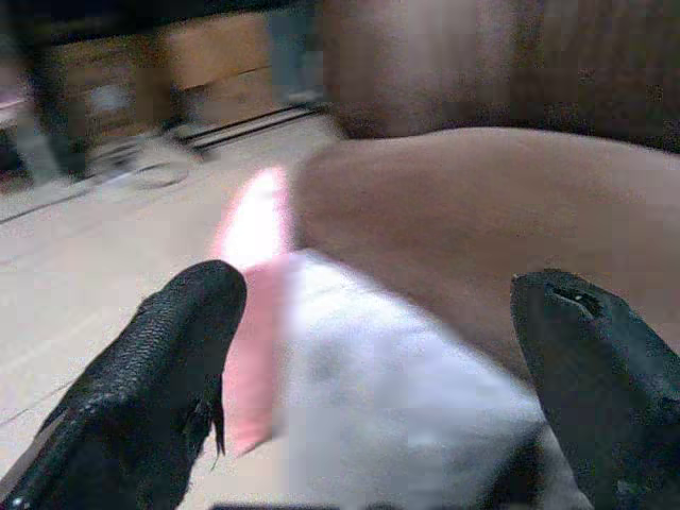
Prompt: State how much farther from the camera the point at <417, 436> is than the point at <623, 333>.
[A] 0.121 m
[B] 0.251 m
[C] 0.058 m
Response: [B]

